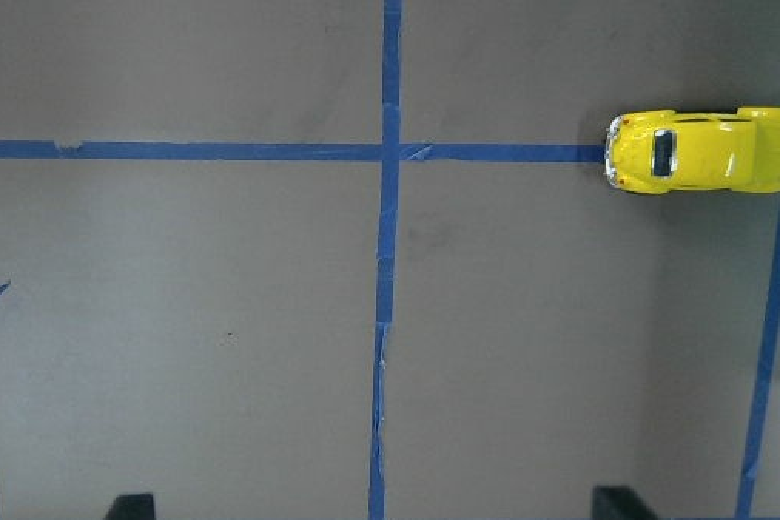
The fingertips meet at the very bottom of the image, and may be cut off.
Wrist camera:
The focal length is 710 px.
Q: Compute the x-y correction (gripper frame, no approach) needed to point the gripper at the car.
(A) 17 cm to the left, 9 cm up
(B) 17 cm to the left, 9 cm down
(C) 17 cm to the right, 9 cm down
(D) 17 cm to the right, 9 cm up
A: D
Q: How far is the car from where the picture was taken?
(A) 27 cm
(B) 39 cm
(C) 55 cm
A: B
